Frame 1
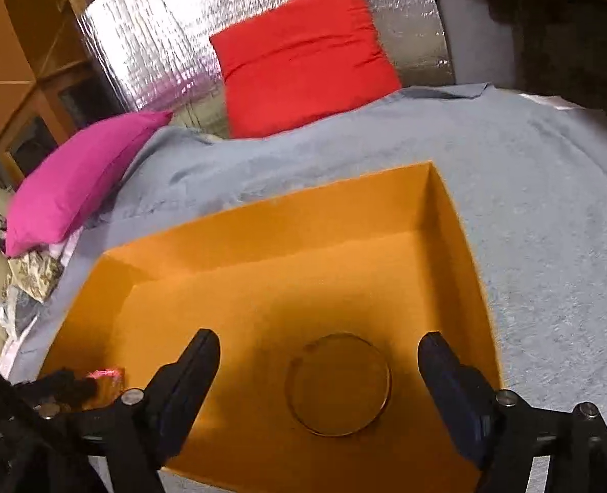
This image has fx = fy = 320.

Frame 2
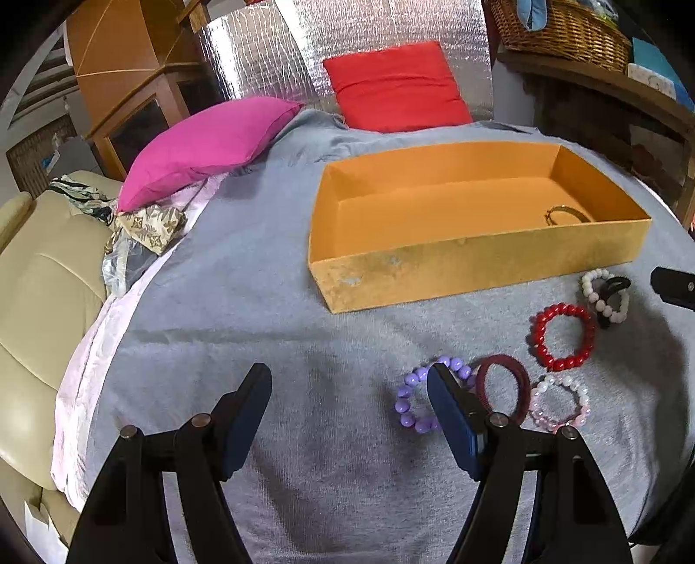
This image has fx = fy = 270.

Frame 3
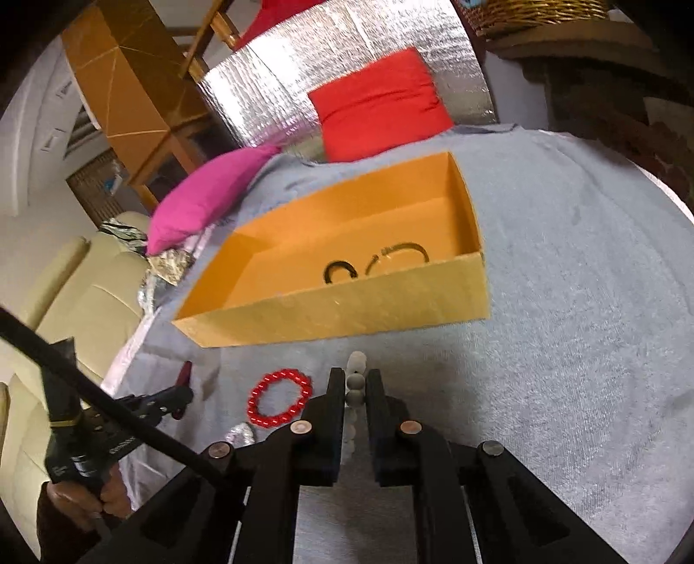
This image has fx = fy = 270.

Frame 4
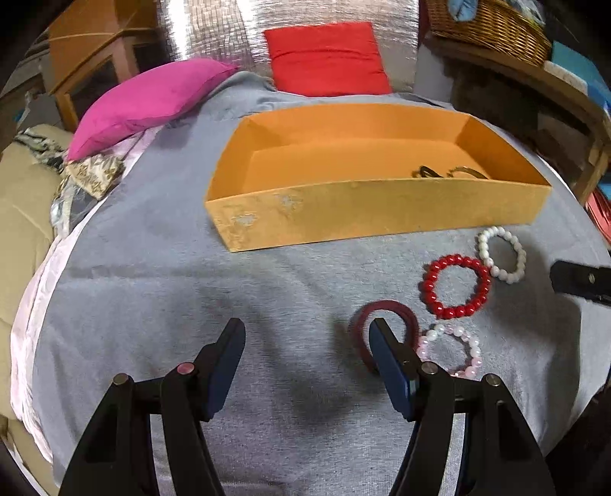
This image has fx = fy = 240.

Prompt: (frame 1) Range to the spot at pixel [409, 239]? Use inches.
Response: The spot at pixel [409, 239] has a depth from the camera of 9.3 in.

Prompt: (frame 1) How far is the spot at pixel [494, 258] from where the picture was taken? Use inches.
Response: The image puts the spot at pixel [494, 258] at a depth of 7.8 in.

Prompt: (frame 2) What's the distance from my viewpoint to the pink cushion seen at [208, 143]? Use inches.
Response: The camera's distance to the pink cushion seen at [208, 143] comes out to 13.7 in.

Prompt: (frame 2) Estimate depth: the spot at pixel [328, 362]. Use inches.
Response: The image puts the spot at pixel [328, 362] at a depth of 7.8 in.

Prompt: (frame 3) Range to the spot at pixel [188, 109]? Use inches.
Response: The spot at pixel [188, 109] is at a depth of 28.1 in.

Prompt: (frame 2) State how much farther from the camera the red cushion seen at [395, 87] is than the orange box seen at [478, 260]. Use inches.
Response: Compared with the orange box seen at [478, 260], the red cushion seen at [395, 87] is farther from the lens by 16.9 in.

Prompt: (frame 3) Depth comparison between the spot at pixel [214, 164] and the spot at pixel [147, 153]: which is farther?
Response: Of the spot at pixel [214, 164] and the spot at pixel [147, 153], the more distant from the viewpoint is the spot at pixel [147, 153].

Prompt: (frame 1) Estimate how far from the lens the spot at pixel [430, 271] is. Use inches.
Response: Measured from the camera, the spot at pixel [430, 271] is 8.1 in away.

